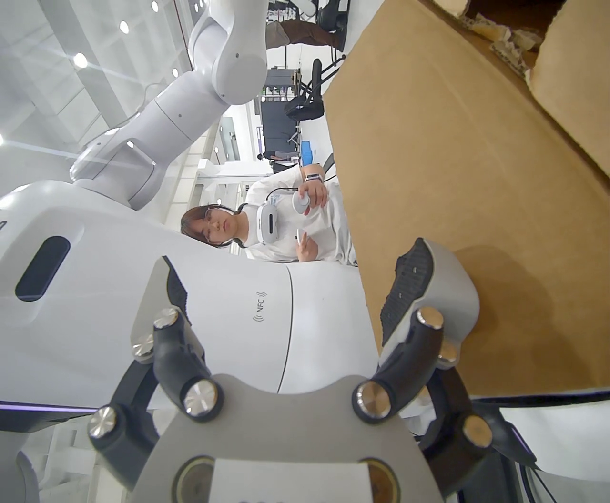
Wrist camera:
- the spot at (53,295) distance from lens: 0.201 m
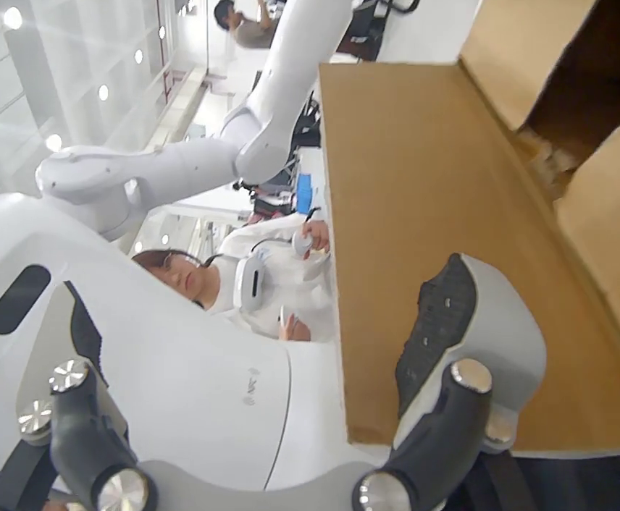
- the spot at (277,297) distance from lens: 1.036 m
